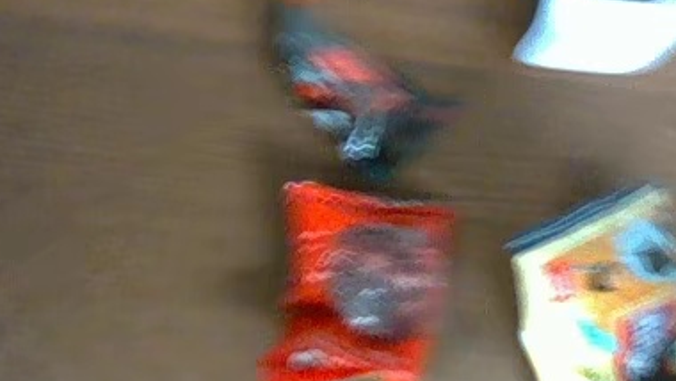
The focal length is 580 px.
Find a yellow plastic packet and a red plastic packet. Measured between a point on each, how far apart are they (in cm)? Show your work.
Yellow plastic packet: pixel (596, 260), depth ≈ 41.6 cm
Red plastic packet: pixel (363, 299), depth ≈ 35.2 cm
Difference across the image ≈ 16.9 cm
Depth difference = 41.6 - 35.2 = 6.4 cm
Total distance = sqrt(difference across the image^2 + depth difference^2) = sqrt(16.9^2 + 6.4^2) = 18.1 cm
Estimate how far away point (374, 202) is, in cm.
36.6
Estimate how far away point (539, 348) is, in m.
0.41
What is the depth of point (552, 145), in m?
0.41
